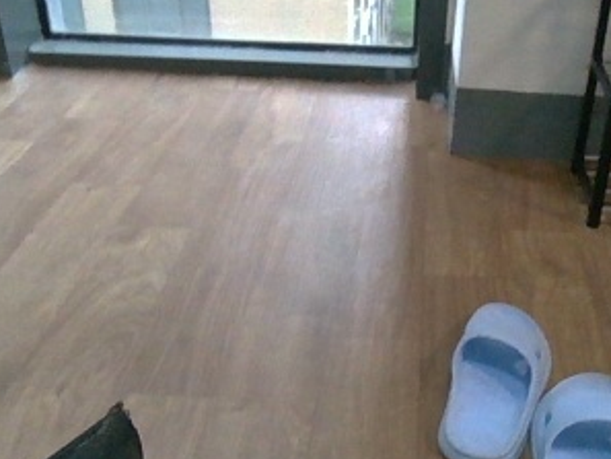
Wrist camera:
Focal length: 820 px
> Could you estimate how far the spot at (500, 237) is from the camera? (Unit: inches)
45 in.
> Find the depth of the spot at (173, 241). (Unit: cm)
119 cm.
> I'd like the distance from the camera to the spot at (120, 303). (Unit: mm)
1044 mm.
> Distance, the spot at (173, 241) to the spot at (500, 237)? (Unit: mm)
462 mm.
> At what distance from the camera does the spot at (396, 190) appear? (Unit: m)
1.29 m.
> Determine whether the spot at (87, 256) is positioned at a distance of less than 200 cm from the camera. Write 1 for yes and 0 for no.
1
